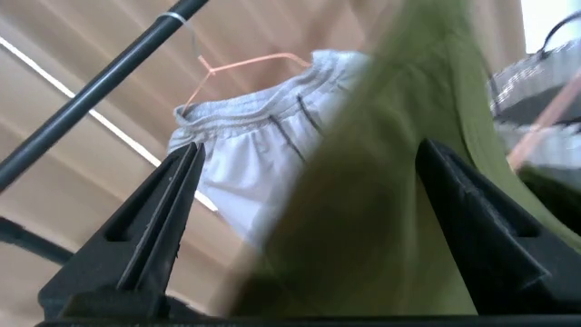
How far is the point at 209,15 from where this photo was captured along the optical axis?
649 mm

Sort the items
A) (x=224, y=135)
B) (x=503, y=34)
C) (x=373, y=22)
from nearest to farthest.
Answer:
1. (x=224, y=135)
2. (x=373, y=22)
3. (x=503, y=34)

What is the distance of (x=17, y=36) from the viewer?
50.3 centimetres

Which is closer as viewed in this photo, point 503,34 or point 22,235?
point 22,235

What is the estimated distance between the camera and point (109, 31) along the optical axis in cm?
56.1

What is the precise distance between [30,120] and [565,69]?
53.85 inches

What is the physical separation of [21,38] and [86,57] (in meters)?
0.10

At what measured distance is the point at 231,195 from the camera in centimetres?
56.4

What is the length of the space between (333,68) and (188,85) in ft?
1.24

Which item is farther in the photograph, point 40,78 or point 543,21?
point 543,21

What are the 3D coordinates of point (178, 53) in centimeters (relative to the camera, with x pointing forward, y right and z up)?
(63.8, -23.5, 24.2)

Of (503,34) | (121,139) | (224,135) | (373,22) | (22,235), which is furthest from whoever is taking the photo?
(503,34)

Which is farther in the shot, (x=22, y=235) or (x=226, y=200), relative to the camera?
(x=226, y=200)

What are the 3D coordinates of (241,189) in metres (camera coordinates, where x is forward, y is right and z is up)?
(0.529, -0.081, -0.046)

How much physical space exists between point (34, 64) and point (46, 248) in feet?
1.24

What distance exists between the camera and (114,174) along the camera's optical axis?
64.7 centimetres

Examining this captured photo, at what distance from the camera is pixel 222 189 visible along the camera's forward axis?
1.785 ft

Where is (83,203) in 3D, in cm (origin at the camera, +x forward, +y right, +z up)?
(61.2, -42.6, -8.4)

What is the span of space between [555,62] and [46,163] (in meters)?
1.32

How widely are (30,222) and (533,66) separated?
1.34m

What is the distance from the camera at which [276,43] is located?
739 mm

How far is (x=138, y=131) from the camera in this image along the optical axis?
64.8 centimetres

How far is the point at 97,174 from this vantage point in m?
0.62
